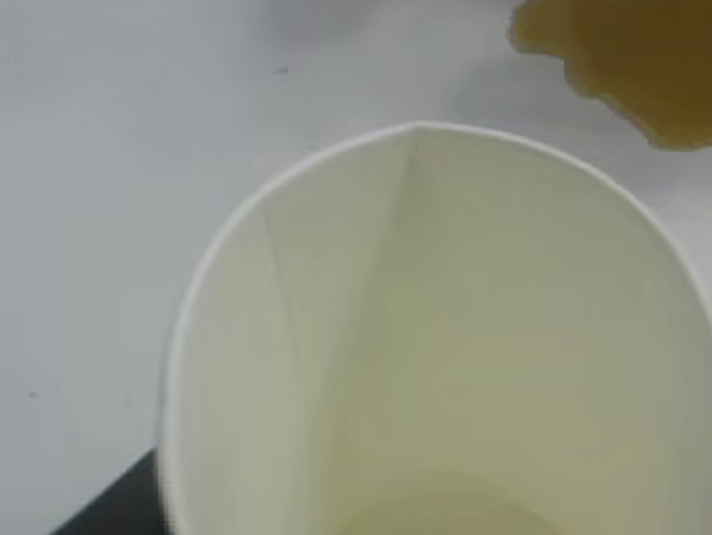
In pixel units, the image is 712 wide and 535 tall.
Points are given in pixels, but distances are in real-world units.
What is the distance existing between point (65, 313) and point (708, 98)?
153 millimetres

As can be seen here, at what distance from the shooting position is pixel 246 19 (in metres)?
0.278

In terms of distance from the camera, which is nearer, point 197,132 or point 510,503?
point 510,503

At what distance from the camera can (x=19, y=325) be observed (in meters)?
0.228

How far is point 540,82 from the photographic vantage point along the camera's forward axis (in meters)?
0.253

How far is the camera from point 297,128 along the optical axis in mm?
253

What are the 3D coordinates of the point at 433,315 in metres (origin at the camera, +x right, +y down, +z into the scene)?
(0.011, 0.007, 0.144)

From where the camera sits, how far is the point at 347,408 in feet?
0.499

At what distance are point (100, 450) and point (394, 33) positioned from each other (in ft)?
0.419

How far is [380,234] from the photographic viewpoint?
0.131 m

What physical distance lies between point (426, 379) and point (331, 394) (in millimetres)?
17

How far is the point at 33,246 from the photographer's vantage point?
0.240 meters

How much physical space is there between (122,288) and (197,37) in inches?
3.12

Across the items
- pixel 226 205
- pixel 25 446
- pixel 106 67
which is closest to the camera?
pixel 25 446

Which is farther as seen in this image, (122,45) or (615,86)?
(122,45)

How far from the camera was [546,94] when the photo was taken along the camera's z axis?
25.1 cm

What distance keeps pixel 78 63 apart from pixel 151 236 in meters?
0.062

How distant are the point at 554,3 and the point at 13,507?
0.174m

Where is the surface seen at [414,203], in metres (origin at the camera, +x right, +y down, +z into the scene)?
(0.007, -0.008, 0.129)

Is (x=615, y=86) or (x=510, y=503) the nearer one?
(x=510, y=503)

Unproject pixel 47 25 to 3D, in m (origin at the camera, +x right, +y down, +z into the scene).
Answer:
(-0.080, -0.064, 0.285)

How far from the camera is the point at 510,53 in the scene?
260mm

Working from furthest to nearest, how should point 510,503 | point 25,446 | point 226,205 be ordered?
point 226,205, point 25,446, point 510,503
